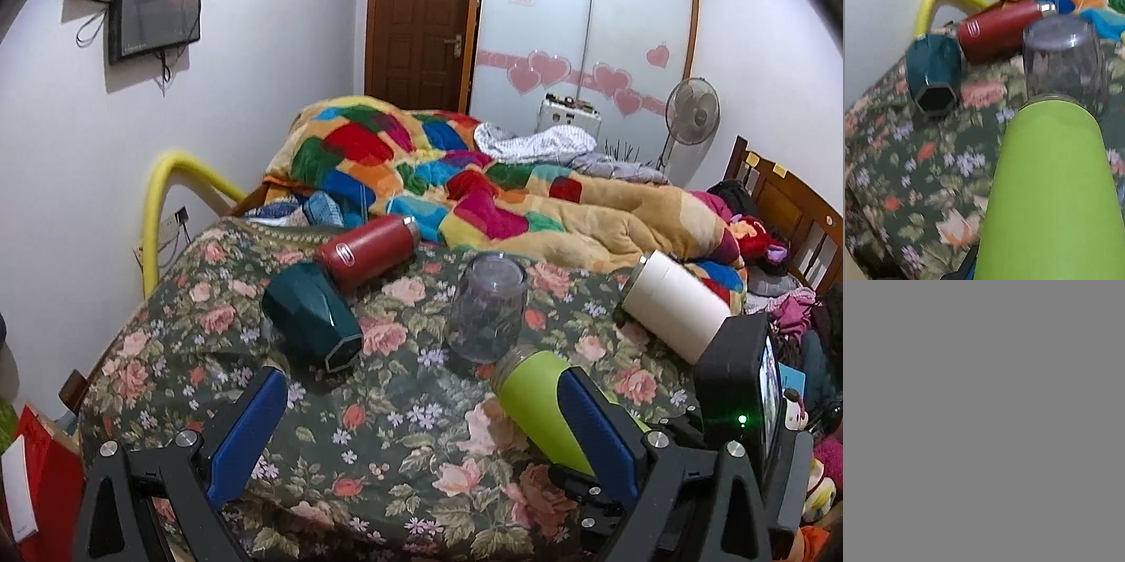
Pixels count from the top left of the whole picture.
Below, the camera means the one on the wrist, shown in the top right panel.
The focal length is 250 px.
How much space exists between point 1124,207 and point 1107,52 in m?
0.19

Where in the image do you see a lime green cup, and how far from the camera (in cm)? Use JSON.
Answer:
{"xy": [1054, 245], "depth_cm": 7.4}

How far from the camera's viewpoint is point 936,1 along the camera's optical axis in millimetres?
1236

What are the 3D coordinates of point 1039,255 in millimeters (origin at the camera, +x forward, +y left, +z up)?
(72, -16, -36)

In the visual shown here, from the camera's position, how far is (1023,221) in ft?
0.28

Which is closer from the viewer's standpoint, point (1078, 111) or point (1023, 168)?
point (1023, 168)

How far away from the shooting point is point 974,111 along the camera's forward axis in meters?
0.27

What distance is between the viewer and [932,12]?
1262mm

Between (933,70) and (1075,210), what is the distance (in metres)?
0.22

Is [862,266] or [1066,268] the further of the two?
[862,266]

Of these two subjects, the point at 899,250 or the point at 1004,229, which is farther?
the point at 899,250

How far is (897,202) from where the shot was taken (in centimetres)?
23.4

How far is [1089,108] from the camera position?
0.20m

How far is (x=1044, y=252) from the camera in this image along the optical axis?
0.07 m

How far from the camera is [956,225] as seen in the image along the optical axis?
0.634 ft

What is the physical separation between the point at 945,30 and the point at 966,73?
36.6 cm

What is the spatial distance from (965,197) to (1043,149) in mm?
114

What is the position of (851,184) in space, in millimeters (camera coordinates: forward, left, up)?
(285, 170, -45)
